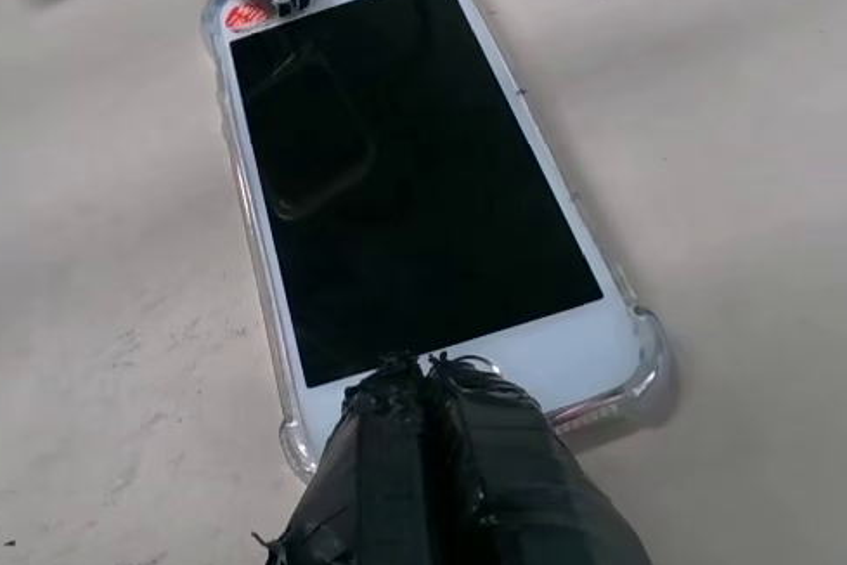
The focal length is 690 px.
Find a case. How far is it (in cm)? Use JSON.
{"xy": [641, 402], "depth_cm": 10.1}
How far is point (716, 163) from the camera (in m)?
0.115
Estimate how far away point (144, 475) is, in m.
0.113
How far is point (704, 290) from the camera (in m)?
0.107
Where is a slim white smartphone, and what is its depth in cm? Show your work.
Pixel: (418, 226)
Endpoints: (250, 226), (550, 156)
Apparent size = √((550 − 250)² + (226 − 156)²) = 308 px
True size ≈ 5.5 cm
Depth = focal length × true size / apparent size = 690 × 5.5 / 308 = 12.3 cm
